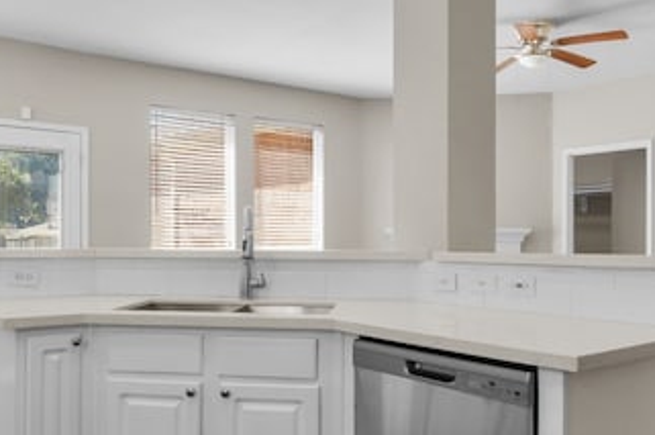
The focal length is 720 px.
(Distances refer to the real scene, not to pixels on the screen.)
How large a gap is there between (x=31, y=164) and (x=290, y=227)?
3.01 metres

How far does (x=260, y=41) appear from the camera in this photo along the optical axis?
5.72 m

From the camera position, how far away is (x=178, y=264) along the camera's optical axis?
2895 mm

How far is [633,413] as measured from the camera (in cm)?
186

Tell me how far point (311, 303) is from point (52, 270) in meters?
1.06

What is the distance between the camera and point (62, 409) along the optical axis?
2.28 m

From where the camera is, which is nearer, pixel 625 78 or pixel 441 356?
pixel 441 356

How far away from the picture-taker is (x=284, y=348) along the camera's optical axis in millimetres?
2238

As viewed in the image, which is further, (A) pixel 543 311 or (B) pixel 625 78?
(B) pixel 625 78

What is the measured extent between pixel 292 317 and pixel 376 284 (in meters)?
0.65

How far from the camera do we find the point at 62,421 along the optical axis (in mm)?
2277

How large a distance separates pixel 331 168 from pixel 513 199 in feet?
6.48

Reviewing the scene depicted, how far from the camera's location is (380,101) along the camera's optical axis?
8.25 meters

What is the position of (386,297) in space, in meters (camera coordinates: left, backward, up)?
(-0.22, -2.78, -0.30)

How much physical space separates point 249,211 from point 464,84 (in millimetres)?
963

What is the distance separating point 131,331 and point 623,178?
645 centimetres

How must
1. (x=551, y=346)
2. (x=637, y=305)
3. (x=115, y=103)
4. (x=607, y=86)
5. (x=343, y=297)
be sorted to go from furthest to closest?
1. (x=607, y=86)
2. (x=115, y=103)
3. (x=343, y=297)
4. (x=637, y=305)
5. (x=551, y=346)

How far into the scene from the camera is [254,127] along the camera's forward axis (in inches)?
284

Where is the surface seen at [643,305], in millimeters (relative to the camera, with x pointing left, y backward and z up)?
(-899, -2127, -250)

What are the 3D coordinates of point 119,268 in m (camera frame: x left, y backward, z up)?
(0.87, -2.92, -0.21)

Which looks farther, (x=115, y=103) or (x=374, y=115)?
(x=374, y=115)

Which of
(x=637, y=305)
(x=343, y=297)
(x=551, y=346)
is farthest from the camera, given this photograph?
(x=343, y=297)

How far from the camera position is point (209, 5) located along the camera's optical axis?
476cm
